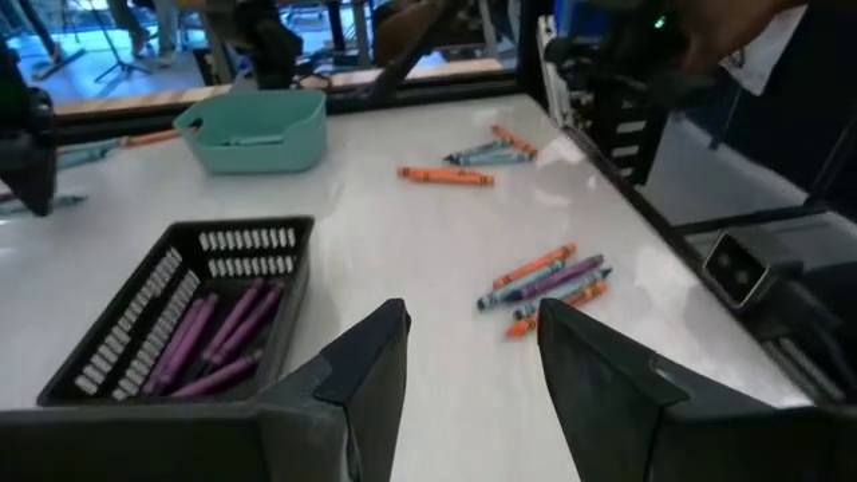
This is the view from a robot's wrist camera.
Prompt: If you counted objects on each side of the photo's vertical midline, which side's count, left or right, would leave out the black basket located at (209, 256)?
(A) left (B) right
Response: B

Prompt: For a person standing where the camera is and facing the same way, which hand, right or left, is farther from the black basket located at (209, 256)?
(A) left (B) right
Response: B

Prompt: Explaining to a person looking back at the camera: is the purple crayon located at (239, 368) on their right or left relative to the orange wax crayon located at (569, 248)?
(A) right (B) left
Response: A

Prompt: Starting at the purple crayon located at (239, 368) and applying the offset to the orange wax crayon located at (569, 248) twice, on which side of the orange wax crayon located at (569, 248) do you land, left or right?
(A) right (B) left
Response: A

